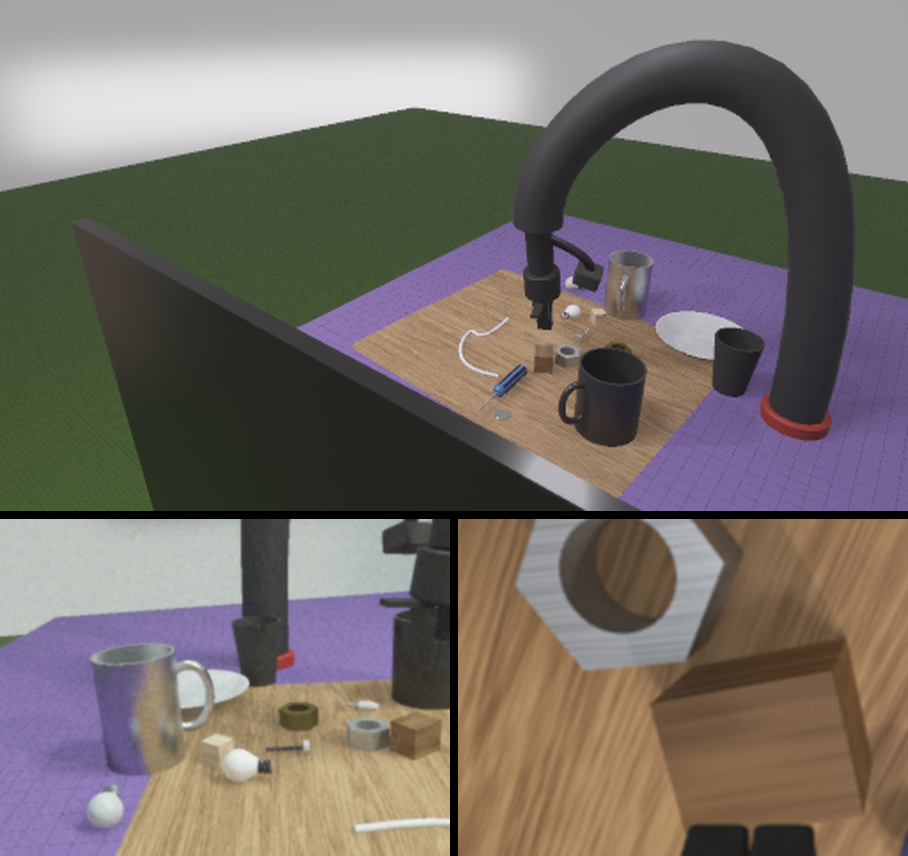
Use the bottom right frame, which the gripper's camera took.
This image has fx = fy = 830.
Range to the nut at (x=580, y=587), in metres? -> 0.185 m.
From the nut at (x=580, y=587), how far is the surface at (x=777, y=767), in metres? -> 0.059 m.
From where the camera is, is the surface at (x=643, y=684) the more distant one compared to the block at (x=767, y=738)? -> Yes.
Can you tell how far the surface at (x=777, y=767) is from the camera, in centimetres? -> 16.3 cm.
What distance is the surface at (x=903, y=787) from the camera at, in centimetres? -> 18.9 cm.
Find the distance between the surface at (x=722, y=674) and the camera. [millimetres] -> 177 mm.
